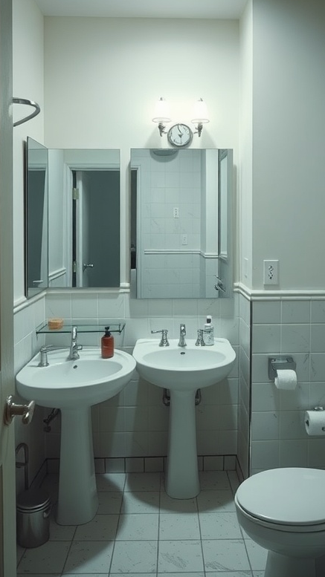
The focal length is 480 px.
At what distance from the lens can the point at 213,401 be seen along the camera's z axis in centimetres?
282

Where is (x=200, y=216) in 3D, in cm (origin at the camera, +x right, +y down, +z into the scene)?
(22, -41, 273)

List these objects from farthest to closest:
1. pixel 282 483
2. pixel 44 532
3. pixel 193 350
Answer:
pixel 193 350
pixel 44 532
pixel 282 483

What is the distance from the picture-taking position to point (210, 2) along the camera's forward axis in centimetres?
240

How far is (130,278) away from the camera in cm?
276

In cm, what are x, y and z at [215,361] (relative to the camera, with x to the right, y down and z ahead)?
(28, 39, 259)

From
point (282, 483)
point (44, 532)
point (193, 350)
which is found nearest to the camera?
point (282, 483)

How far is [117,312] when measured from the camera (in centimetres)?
278

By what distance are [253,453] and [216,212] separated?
1311 mm

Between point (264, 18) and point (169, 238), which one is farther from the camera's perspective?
point (169, 238)

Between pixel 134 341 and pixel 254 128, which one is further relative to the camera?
pixel 134 341

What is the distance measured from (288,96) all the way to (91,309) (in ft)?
5.09

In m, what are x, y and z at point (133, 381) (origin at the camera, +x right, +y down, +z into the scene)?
(-0.17, 0.53, 2.81)

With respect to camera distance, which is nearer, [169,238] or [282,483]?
[282,483]

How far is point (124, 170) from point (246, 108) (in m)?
0.75

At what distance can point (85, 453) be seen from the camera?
238cm

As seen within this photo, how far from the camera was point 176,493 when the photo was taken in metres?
2.58

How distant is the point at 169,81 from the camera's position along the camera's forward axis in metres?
2.66

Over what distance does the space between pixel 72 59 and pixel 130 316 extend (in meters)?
1.48

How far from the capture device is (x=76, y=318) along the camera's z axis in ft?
9.13

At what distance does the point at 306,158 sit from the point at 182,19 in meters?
1.08

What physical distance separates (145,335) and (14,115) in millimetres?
1346

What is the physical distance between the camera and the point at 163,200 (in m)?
2.71
